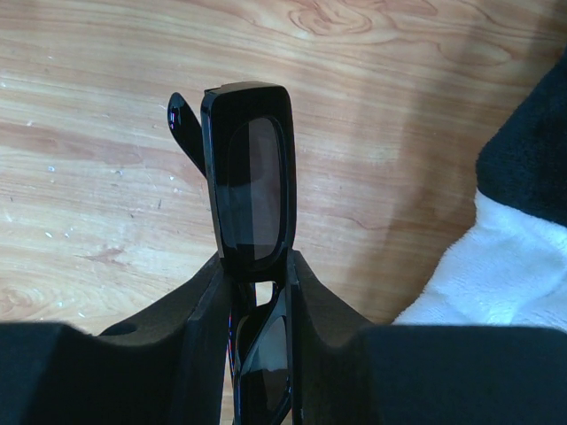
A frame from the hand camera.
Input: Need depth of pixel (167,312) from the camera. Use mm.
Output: 85 mm
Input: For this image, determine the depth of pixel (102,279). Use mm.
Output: 233 mm
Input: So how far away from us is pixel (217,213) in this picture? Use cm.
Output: 11.7 cm
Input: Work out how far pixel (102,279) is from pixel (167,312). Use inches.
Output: 6.8 in
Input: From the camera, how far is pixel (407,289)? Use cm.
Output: 25.0 cm
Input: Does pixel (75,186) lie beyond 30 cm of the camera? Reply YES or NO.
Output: NO
